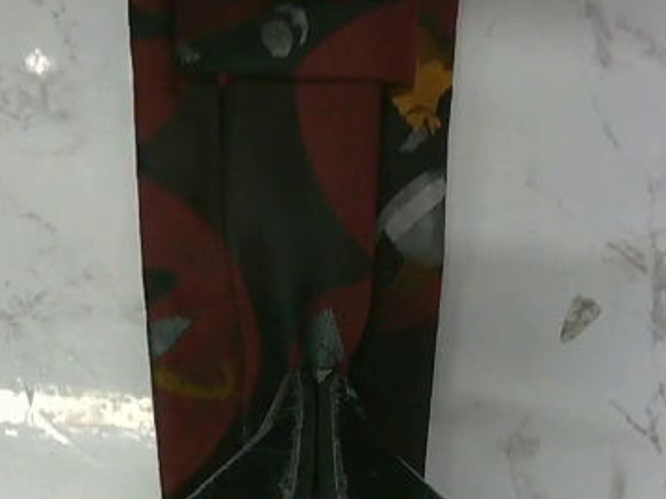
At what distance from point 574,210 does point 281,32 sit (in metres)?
0.072

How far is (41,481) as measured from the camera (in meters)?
0.157

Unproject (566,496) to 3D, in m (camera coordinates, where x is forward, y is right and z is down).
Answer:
(0.161, 0.053, 0.056)

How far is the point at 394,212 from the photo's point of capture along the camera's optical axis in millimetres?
146

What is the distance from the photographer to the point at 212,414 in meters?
0.152

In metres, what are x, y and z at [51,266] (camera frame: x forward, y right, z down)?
(0.154, -0.060, 0.004)

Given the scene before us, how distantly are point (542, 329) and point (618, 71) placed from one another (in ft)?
0.187

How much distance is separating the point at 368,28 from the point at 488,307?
6.3 centimetres

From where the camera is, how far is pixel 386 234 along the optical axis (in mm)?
146

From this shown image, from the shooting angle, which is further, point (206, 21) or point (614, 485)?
point (614, 485)

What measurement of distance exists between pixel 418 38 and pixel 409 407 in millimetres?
75

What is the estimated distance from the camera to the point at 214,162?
5.72 inches

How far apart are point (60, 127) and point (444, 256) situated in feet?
0.280

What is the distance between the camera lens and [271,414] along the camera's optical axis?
0.395 ft

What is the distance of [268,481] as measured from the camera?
90 mm

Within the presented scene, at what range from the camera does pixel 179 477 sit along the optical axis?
0.503 feet

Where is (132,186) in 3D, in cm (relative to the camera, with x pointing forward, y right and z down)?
(15.4, -4.2, -1.3)

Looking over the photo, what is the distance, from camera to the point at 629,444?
0.527 feet
